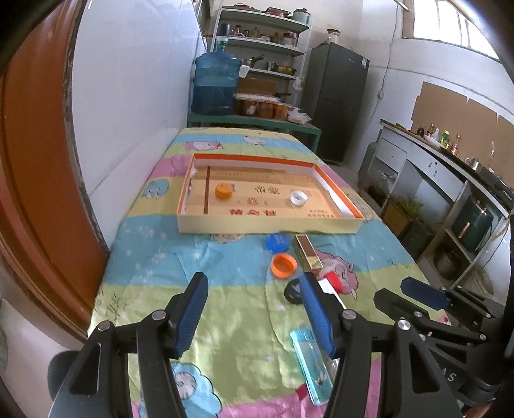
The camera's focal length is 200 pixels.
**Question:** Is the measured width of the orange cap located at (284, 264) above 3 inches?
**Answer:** No.

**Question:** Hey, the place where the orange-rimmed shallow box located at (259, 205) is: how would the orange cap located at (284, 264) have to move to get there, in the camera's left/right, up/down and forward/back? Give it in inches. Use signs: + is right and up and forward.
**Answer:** [-1.1, +3.2, +3.6]

